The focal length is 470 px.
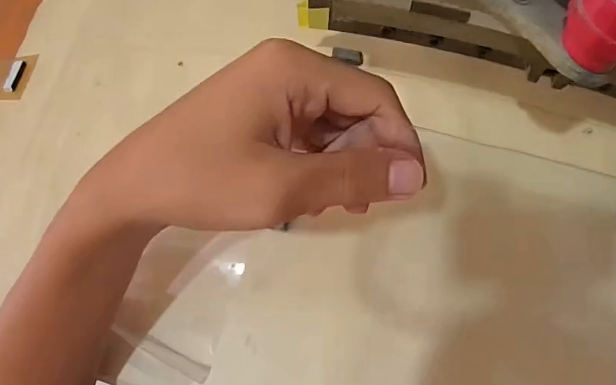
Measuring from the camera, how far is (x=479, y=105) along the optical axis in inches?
13.04

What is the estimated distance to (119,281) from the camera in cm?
22.5

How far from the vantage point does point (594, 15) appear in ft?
0.536

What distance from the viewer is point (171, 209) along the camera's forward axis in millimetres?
163

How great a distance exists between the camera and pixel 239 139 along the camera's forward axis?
158mm

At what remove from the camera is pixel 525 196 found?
1.014 ft

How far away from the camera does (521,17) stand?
205 mm

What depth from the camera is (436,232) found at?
0.300 meters
